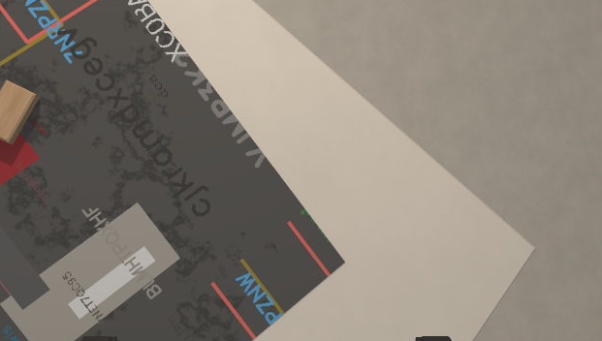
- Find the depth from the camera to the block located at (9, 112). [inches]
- About 13.9 in.
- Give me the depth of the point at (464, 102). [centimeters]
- About 131.7 cm.
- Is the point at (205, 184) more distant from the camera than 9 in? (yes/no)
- Yes.
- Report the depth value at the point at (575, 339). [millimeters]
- About 1334 mm.
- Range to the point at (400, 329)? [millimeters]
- About 417 mm.
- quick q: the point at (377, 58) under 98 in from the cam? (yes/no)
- Yes.
